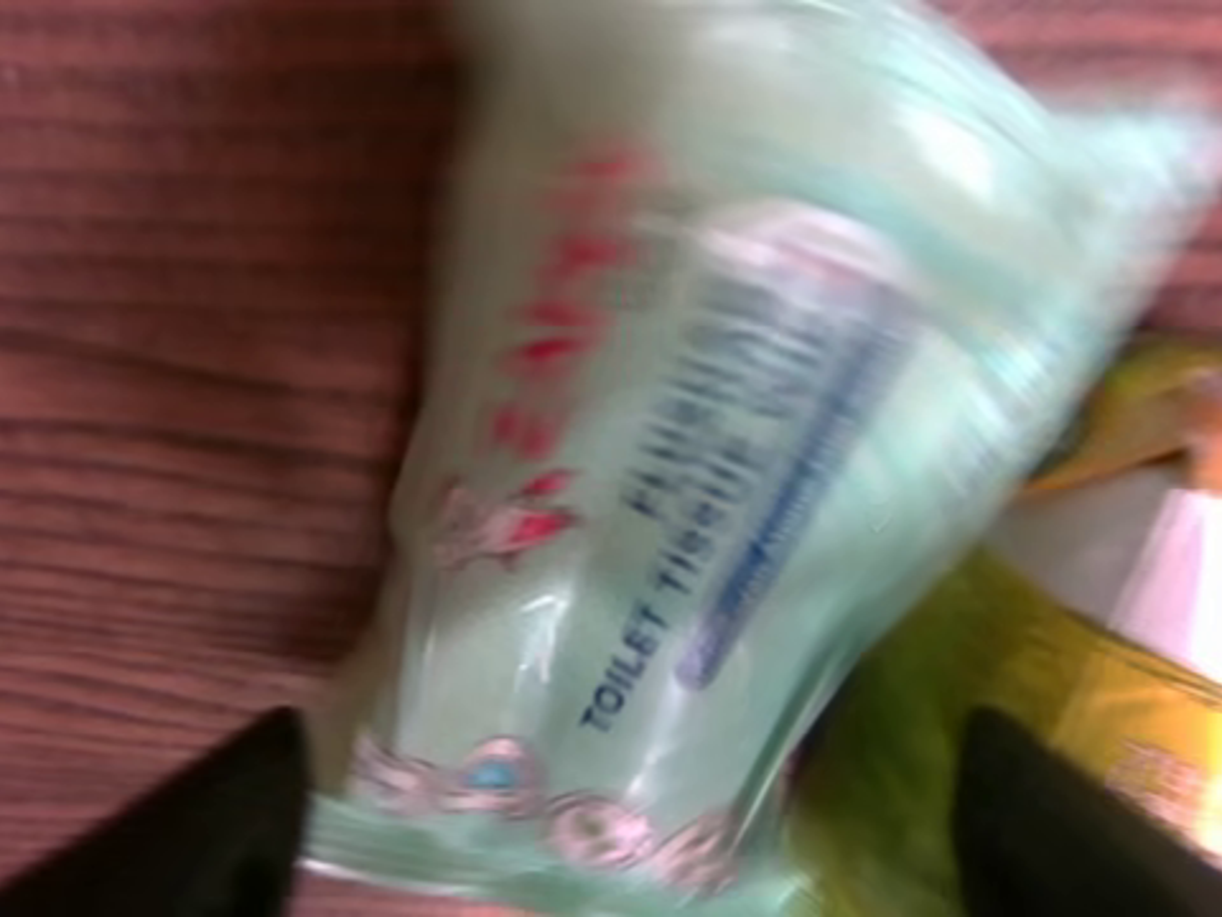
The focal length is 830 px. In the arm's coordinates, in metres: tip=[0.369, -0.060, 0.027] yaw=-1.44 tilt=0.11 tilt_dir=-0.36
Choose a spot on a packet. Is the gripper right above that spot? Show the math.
Packet: pixel (795, 250)
Where the gripper would land: (610, 752)
Offset right in the image ≈ 0.016 m
Offset up in the image ≈ 0.056 m
Image right, in the arm's axes = (cos(yaw), sin(yaw)) = (cos(-1.44), sin(-1.44)) = (0.130, -0.991)
Image up, in the arm's axes = (-sin(yaw), cos(yaw)) = (0.991, 0.130)
Move = offset right · image right + offset up · image up = 0.016 · (0.130, -0.991) + 0.056 · (0.991, 0.130) = (0.058, -0.009) m
Goal = tip + move = (0.369, -0.060) + (0.058, -0.009) = (0.427, -0.069) m
Length of the move = √(0.058² + (-0.009)²) = 0.059 m
Lined up (within 0.02 m)? 0.059 ≥ 0.02, so no
